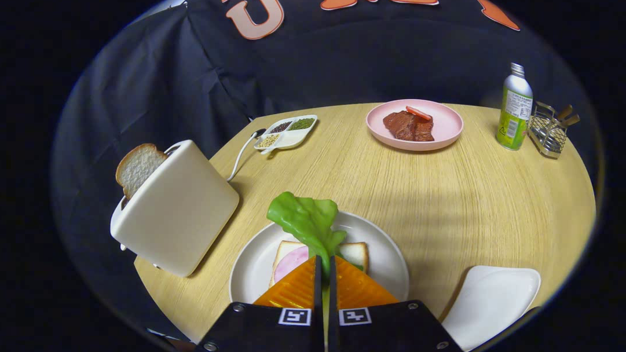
I'd like the distance from the camera to the point at <430, 172>.
25.4 centimetres
I'd like the distance from the camera to the point at <430, 242>.
17.6 centimetres
I'd like the distance from the camera to the point at <489, 197>.
17.7 centimetres
I'd like the distance from the camera to the point at <368, 50>.
45.9 centimetres
I'd like the distance from the camera to the point at <374, 124>.
39.3 centimetres
